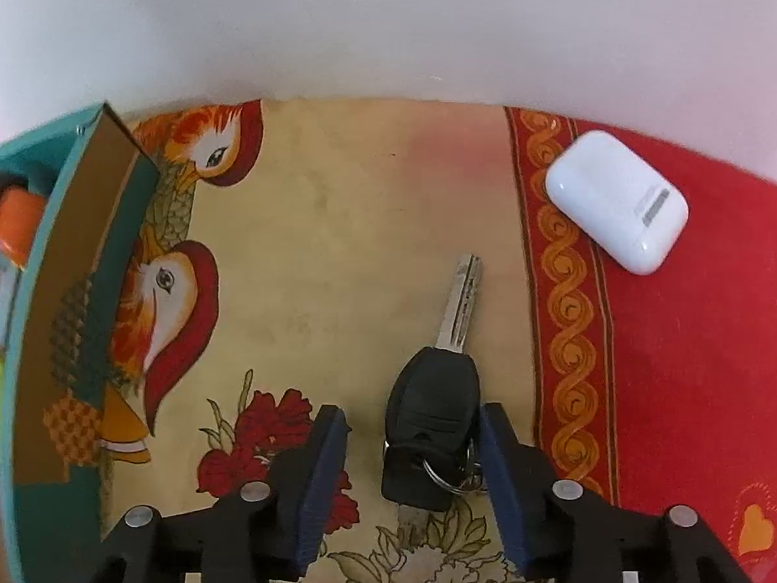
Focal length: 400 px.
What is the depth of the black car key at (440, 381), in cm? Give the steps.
True size ≈ 2.4 cm
Endpoints: (398, 376), (479, 386)
Apparent size = √((479 − 398)² + (386 − 376)²) = 82 px
Distance = focal length × true size ÷ apparent size = 400 × 2.4 ÷ 82 = 11.7 cm
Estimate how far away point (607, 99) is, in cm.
13.9
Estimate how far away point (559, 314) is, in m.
0.13
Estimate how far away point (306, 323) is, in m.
0.14
